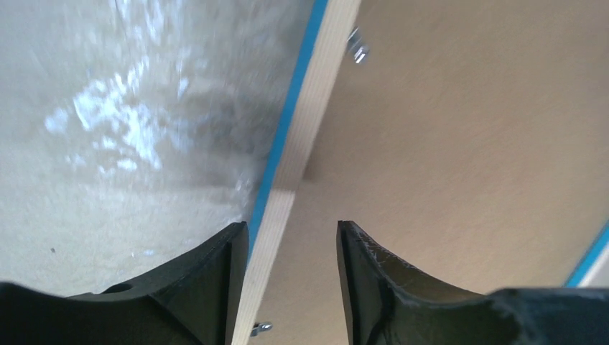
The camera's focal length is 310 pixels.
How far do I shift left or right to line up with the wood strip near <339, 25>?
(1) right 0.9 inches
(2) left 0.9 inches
(1) right 0.9 inches
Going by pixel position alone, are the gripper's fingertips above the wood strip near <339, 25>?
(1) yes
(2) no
(2) no
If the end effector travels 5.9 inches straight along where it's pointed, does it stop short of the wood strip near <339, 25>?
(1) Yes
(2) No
(2) No
